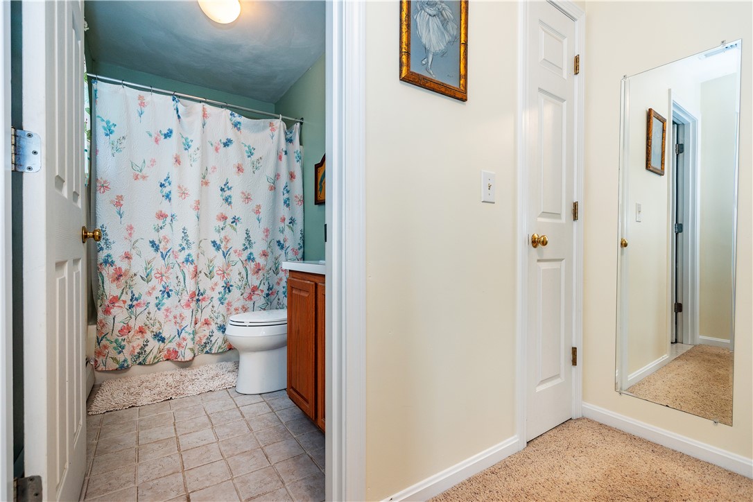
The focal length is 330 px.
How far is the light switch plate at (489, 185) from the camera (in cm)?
134.7
